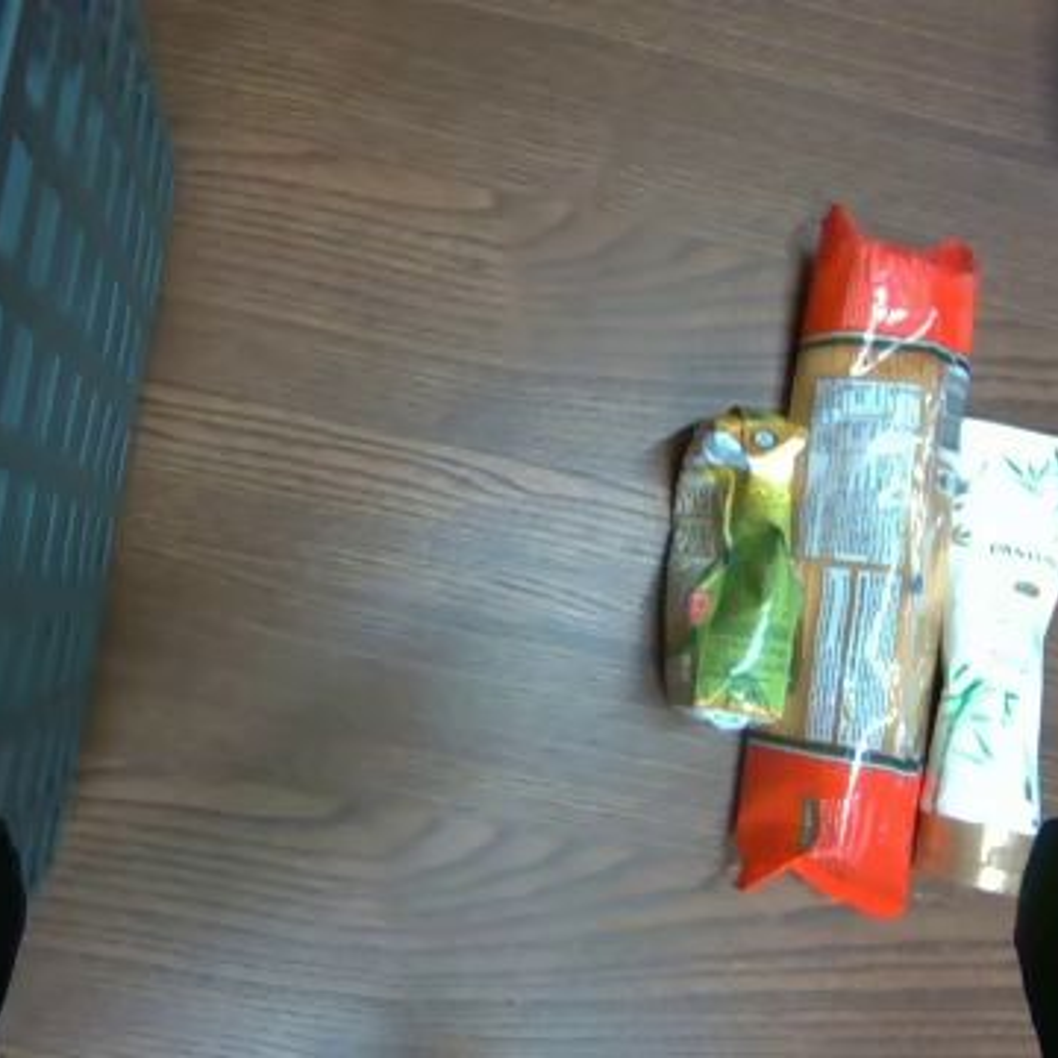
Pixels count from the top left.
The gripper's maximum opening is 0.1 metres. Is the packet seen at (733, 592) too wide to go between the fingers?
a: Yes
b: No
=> b
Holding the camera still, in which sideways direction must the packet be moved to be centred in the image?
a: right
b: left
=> b
